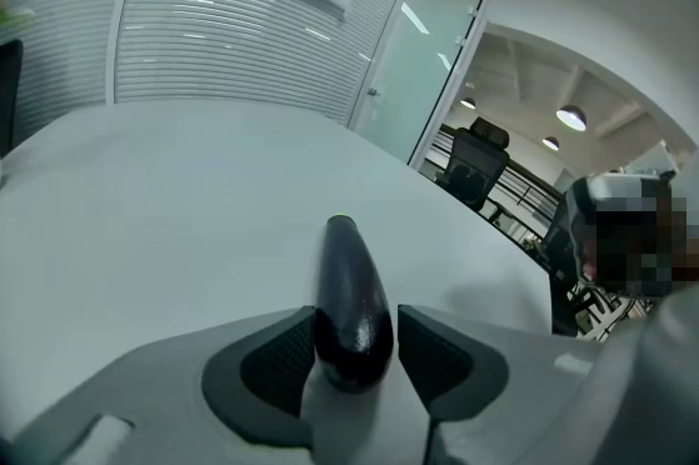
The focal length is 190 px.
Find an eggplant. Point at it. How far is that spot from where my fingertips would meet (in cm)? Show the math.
Where the fingertips would meet: pixel (377, 302), depth ≈ 11.0 cm
Eggplant: pixel (348, 286), depth ≈ 10.3 cm
Ahead = object depth - fingertip depth = 10.3 - 11.0 = -0.7 cm
Right of the fingertips ≈ -1.7 cm
Down from the fingertips ≈ -1.3 cm
Distance = √(ahead² + right² + down²) = √((-0.7)² + (-1.7)² + (-1.3)²) = 2.3 cm
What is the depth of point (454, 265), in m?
0.229
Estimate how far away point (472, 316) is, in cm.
16.7
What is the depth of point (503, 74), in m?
3.561
